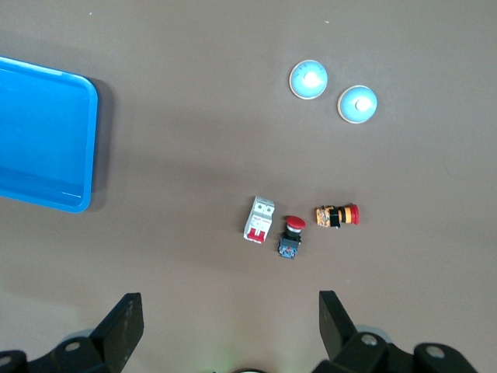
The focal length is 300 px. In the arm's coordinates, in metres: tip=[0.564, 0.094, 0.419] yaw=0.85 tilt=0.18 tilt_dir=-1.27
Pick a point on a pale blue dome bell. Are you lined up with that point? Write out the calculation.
Pale blue dome bell: at (307, 75)
Where the gripper would land: (263, 160)
Gap right in the image ≈ 0.073 m
Gap up in the image ≈ 0.147 m
Image right, in the arm's axes = (cos(yaw), sin(yaw)) = (cos(0.85), sin(0.85)) = (0.660, 0.751)
Image up, in the arm's axes = (-sin(yaw), cos(yaw)) = (-0.751, 0.660)
Move = gap right * image right + gap up * image up = 0.073 * (0.660, 0.751) + 0.147 * (-0.751, 0.660) = (-0.062, 0.152) m
Goal = tip + move = (0.564, 0.094) + (-0.062, 0.152) = (0.502, 0.246) m
Length of the move = sqrt((-0.062)^2 + 0.152^2) = 0.164 m
Lined up (within 0.02 m)? 0.164 >= 0.02, so no
